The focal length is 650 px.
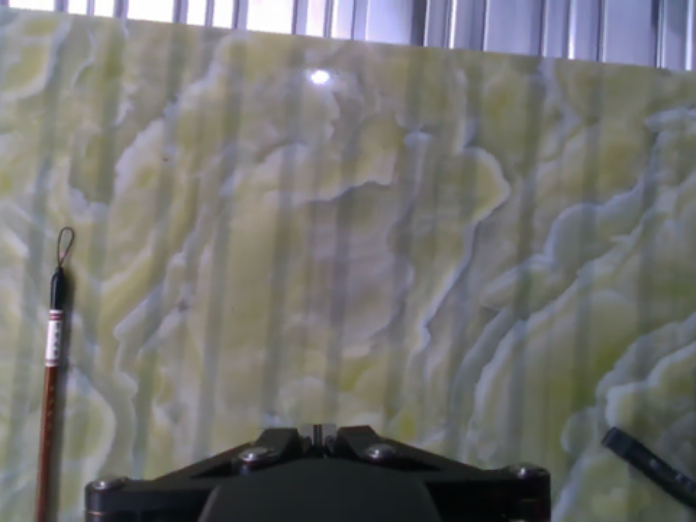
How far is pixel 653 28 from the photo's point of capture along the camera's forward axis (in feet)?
1.482

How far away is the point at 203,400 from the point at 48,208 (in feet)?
0.533

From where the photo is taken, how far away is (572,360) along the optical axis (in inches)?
17.06

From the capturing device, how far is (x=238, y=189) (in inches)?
16.99

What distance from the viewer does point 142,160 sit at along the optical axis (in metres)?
0.430

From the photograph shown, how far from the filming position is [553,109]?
17.41 inches

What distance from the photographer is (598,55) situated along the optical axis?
448 millimetres

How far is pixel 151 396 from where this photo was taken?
1.386 ft

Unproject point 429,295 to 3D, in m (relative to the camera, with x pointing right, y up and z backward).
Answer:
(0.054, -0.022, -0.432)

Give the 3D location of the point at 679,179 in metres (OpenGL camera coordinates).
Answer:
(0.220, 0.054, -0.442)

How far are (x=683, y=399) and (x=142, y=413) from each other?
13.79 inches

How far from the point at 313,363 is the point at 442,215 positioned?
0.425 feet

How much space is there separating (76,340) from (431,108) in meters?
0.279

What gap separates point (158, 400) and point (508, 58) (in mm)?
324

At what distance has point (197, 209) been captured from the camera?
430mm

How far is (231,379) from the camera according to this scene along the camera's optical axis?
42.5 centimetres

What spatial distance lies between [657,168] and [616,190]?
1.22 inches

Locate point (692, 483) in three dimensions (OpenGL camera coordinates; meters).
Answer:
(0.211, -0.136, -0.410)
